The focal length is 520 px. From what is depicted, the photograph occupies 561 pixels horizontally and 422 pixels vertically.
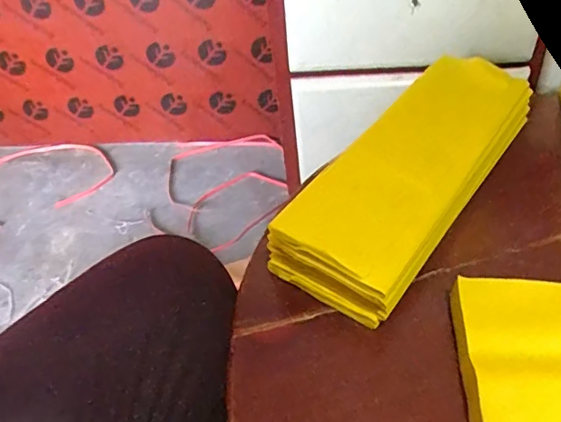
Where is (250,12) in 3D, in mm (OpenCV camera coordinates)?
(-77, -501, 1306)

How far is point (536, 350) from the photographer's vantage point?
0.383 m

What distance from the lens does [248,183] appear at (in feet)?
4.472

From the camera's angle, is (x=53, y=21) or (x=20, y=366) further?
(x=53, y=21)

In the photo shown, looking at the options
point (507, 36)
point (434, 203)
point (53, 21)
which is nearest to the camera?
point (434, 203)

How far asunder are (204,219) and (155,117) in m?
0.393

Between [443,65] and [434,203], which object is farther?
[443,65]

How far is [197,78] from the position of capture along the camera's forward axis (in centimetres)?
140.0

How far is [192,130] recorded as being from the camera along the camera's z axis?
1518 mm

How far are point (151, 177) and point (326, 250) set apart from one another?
104.3cm

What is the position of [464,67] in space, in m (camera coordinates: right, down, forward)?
(0.216, -0.168, 0.607)

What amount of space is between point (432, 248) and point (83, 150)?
4.234 ft

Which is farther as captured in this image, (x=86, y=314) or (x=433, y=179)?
(x=433, y=179)

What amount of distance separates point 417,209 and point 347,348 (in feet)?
0.445

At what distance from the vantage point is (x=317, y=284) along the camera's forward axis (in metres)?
0.474

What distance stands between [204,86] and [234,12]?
216 mm

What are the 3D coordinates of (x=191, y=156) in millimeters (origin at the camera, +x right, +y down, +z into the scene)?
(-255, -154, 1473)

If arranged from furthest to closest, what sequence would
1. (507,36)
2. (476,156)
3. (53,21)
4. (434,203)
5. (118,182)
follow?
(118,182)
(53,21)
(507,36)
(476,156)
(434,203)

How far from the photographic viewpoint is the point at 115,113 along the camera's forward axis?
4.819 feet

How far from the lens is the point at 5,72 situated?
55.32 inches

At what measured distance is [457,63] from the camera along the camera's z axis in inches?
24.30

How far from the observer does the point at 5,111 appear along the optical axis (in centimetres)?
150.3

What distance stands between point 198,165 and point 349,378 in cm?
110.2
